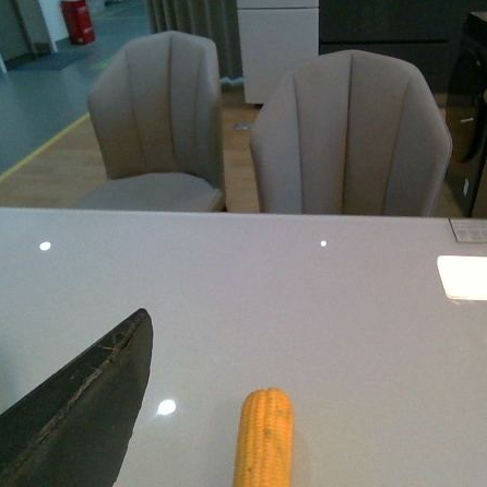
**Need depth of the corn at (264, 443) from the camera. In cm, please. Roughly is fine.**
37

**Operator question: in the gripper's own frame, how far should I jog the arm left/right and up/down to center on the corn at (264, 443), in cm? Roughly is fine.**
3 to the left, then 27 down

